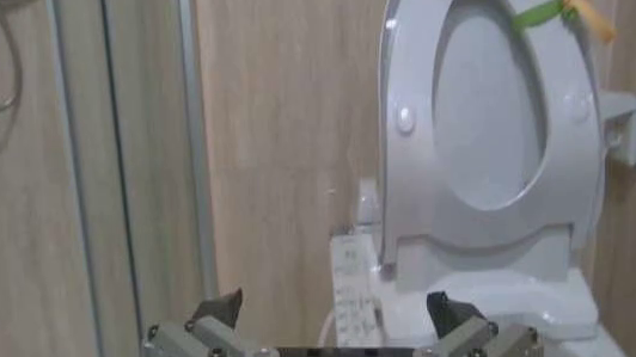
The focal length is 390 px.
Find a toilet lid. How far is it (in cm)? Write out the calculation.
Position in the image: (493, 146)
Edges: (379, 90), (595, 87)
Apparent size = √((595 - 379)² + (90 - 87)²) = 216 px
Real size ≈ 38.0 cm
Depth = focal length × real size / apparent size = 390 × 38.0 / 216 = 68.6 cm
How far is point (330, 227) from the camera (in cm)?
104.6
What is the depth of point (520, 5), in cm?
70.7
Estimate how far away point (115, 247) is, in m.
0.505
